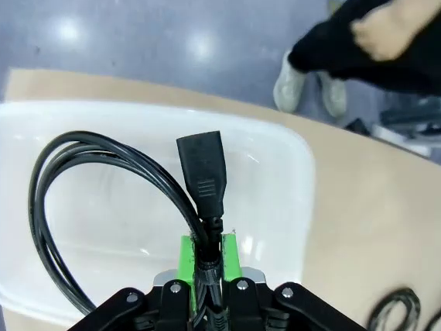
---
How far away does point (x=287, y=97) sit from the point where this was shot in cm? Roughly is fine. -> 111
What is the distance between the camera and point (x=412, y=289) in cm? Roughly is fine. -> 42
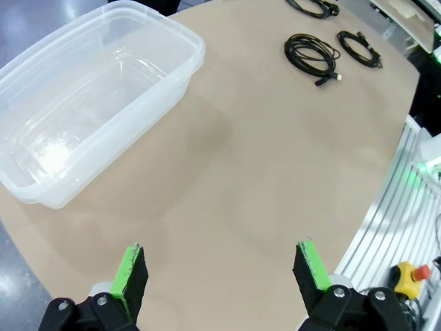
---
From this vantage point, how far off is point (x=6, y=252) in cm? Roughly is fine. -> 98
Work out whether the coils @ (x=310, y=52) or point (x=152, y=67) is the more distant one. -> coils @ (x=310, y=52)
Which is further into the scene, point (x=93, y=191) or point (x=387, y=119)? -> point (x=387, y=119)
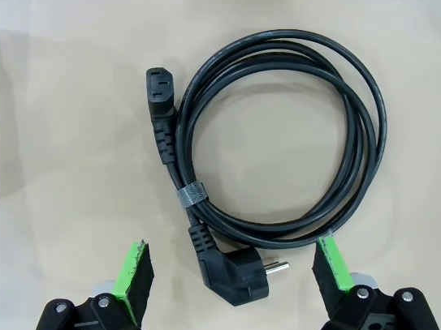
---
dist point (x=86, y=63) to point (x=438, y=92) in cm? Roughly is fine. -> 30
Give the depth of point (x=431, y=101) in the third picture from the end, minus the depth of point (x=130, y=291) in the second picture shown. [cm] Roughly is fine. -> 90
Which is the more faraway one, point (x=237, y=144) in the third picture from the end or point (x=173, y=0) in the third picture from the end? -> point (x=173, y=0) in the third picture from the end
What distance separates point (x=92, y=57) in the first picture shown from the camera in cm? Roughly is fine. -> 113
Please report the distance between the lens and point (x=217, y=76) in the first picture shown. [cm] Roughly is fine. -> 121
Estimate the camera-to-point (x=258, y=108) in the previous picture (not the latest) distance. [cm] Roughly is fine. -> 49
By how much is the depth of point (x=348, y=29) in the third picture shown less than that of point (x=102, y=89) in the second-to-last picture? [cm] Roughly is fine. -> 22
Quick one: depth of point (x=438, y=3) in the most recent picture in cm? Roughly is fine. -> 21
